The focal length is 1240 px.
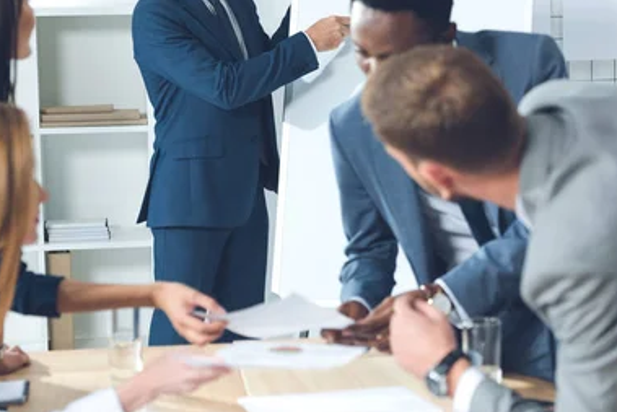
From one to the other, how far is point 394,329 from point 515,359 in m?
0.45

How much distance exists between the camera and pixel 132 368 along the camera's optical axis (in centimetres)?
190

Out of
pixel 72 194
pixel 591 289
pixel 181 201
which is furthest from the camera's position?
pixel 72 194

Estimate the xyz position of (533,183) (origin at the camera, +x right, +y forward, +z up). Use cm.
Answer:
(26, 144, 3)

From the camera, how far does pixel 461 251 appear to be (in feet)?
7.83

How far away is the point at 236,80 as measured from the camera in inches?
137

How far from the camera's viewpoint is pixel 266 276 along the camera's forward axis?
13.1 ft

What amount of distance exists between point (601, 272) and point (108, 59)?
318cm

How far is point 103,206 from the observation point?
433cm

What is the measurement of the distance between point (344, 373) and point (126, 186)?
2.37 metres

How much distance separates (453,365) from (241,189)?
6.74ft

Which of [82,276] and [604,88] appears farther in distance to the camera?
[82,276]

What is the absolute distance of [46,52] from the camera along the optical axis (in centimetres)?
426

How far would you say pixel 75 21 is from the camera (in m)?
4.25

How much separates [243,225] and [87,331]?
0.95 metres

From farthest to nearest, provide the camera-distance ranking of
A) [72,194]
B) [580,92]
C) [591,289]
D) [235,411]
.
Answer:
[72,194] → [235,411] → [580,92] → [591,289]

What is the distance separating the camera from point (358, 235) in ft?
8.12

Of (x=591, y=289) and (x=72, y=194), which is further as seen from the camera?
(x=72, y=194)

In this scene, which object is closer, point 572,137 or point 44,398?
point 572,137

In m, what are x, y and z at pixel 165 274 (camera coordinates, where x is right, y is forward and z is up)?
(-0.41, 3.59, -0.20)

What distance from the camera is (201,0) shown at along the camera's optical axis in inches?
142

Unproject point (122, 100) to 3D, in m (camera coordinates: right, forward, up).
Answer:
(-0.64, 4.30, 0.37)

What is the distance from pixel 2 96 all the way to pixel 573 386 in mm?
1145
